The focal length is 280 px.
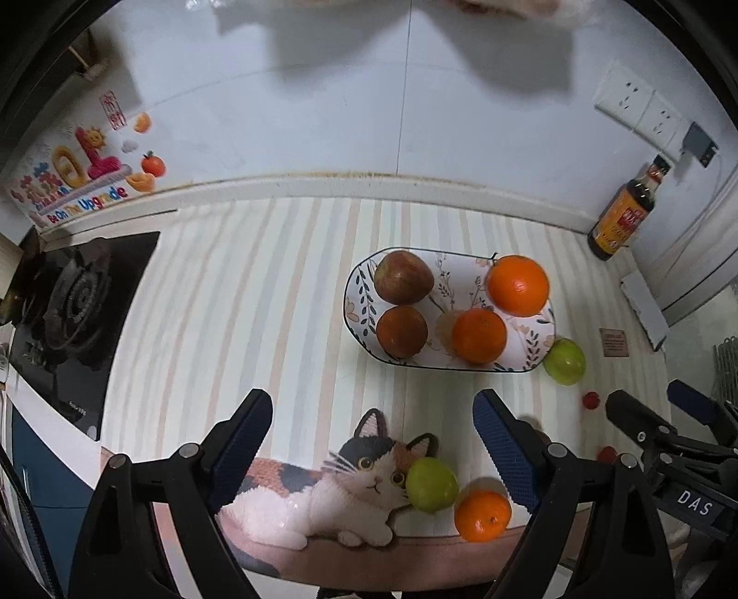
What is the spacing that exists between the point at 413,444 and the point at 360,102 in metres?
0.421

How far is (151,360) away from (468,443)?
441 millimetres

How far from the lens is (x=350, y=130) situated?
1.095 ft

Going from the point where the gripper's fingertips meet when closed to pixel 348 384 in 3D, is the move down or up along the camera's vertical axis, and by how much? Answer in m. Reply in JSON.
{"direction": "down", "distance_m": 0.047}

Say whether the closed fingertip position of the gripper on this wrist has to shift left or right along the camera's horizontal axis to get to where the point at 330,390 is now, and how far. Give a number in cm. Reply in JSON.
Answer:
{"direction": "left", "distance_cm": 4.5}

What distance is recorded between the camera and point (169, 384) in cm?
30.4

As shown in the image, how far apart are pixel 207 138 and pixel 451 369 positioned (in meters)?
0.482

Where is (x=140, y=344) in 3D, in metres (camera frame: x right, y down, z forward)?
(-0.352, 0.049, 0.325)

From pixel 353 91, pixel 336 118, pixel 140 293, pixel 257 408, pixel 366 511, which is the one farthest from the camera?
pixel 140 293

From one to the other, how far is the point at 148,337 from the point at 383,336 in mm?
353

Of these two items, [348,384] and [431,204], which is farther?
[431,204]

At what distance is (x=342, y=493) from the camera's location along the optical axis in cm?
26.1

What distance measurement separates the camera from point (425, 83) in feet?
0.841

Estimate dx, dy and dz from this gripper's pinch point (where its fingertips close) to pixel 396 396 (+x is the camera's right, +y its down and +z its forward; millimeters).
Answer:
(29, 60, 179)

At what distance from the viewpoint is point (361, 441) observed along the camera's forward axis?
287mm

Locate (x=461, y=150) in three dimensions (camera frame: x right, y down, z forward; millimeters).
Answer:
(132, -236, 346)

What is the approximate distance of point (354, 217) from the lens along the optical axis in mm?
422

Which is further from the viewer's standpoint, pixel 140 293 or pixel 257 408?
pixel 140 293

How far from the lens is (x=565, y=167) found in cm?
32.5

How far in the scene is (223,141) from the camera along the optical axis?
0.335 metres

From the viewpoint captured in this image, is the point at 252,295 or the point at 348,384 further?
the point at 252,295

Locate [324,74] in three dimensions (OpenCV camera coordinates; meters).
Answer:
(-0.056, -0.293, 0.251)

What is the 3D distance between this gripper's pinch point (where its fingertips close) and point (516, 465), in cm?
7.6

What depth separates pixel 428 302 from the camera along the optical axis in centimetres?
35.2

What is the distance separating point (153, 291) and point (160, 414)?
0.664 feet

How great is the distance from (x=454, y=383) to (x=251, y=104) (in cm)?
45.4

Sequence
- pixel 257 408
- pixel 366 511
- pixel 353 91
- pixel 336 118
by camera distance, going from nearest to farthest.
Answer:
pixel 257 408, pixel 366 511, pixel 353 91, pixel 336 118
